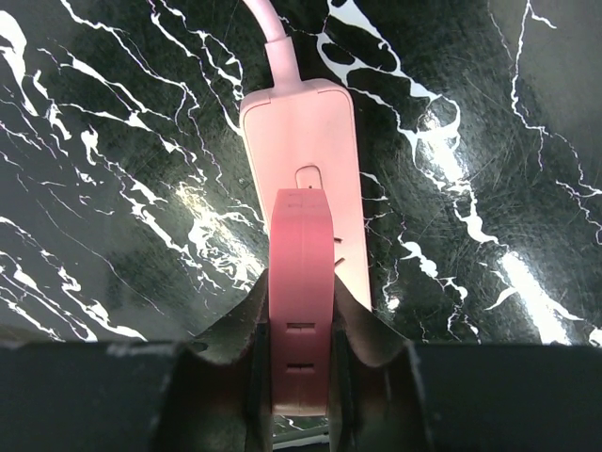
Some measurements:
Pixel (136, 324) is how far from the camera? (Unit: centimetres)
29cm
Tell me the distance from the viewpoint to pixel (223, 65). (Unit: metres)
0.16m
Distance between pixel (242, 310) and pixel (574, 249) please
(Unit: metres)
0.17m
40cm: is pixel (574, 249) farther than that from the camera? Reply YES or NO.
NO
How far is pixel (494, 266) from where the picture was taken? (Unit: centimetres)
20cm
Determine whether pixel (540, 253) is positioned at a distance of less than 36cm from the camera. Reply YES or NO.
YES
